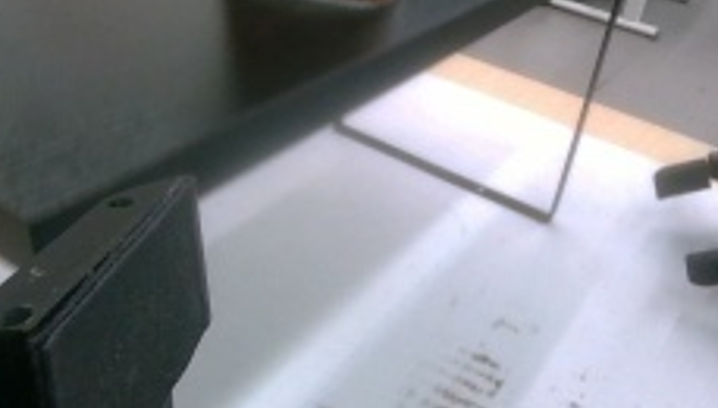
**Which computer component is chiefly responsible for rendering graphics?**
The graphics processing unit (GPU)

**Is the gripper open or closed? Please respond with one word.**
Open

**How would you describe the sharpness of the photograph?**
Soft and somewhat blurry

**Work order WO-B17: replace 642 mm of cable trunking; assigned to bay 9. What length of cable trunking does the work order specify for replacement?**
642 mm

**What's the camera's distance to the surface at x=227, y=117 (inches)? Use a full sentence.**
The picture puts the surface at x=227, y=117 at a depth of 5.9 inches.

**depth of the surface at x=663, y=51
[inches] Use a full sentence.**
From where the picture was taken, the surface at x=663, y=51 is about 102.2 inches away.

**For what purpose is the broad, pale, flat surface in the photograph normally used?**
It is normally used to support objects placed upon it.

